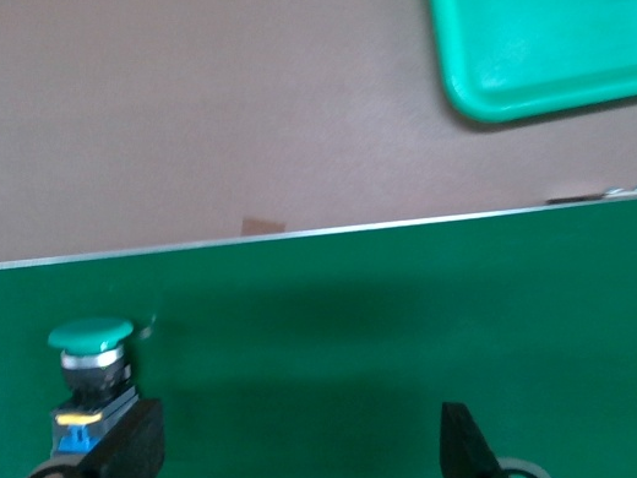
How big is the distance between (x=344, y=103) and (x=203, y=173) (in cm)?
10.5

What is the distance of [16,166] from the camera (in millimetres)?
337

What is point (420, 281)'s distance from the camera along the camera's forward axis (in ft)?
0.785

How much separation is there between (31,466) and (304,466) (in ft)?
0.505

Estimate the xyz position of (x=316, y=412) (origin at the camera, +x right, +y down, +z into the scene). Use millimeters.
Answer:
(-1, 91, 249)

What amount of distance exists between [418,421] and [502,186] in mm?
156

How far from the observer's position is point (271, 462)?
0.253 m

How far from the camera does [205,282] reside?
251 millimetres

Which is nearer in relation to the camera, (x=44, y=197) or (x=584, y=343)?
(x=584, y=343)

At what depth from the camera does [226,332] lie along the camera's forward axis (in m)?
0.251

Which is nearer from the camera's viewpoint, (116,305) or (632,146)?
(116,305)

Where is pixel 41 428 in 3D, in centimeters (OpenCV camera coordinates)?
(-15.4, 10.5, 26.6)

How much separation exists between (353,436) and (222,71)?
0.240 meters

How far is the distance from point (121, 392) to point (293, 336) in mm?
94

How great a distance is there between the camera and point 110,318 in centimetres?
25.7

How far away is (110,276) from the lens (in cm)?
25.6

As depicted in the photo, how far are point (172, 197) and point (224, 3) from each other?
0.133m

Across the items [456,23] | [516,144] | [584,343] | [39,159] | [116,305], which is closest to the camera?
[584,343]

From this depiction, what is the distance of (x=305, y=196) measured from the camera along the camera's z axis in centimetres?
31.6

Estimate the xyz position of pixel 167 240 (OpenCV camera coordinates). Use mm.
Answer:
(-103, 1, 329)

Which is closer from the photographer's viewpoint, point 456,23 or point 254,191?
point 456,23

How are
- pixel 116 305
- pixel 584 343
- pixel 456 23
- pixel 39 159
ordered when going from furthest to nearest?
pixel 39 159, pixel 456 23, pixel 116 305, pixel 584 343

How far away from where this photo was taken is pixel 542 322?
0.235 m
